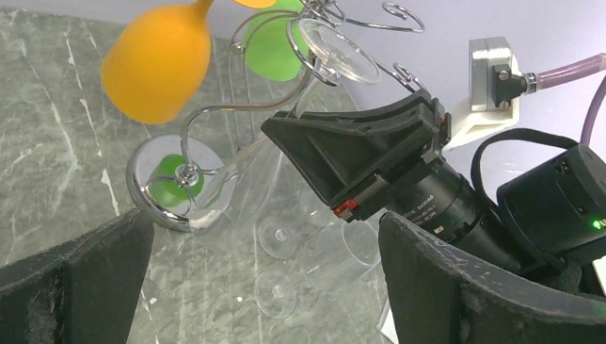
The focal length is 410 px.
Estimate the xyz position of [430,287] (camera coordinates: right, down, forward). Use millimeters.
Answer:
(30, 28, 99)

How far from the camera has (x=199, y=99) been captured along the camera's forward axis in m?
0.67

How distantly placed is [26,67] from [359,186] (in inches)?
18.83

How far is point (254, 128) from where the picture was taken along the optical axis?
2.304ft

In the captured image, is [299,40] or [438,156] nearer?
[438,156]

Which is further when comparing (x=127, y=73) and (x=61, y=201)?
(x=61, y=201)

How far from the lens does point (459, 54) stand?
0.83m

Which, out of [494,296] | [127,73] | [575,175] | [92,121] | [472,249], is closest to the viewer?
[494,296]

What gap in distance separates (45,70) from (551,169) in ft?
1.91

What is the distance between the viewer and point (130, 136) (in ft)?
1.80

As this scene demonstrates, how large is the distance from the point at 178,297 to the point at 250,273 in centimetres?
10.8

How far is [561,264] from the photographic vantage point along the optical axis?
0.29 m

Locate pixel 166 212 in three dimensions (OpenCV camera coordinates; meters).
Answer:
(-0.173, 0.051, 0.505)

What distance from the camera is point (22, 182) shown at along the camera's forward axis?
0.43 meters

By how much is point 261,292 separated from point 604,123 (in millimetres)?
611

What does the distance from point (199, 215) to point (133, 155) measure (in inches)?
4.58

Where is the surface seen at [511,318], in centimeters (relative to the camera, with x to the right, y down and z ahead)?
(3.3, 2.3, 6.5)

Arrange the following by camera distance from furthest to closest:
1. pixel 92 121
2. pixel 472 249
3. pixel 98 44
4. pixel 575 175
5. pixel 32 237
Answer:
1. pixel 98 44
2. pixel 92 121
3. pixel 32 237
4. pixel 472 249
5. pixel 575 175

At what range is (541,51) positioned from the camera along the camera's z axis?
2.399 ft

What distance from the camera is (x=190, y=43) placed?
0.32 metres

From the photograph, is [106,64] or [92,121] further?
[92,121]

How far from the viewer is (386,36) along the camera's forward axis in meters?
0.95

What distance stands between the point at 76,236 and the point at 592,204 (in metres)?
0.47
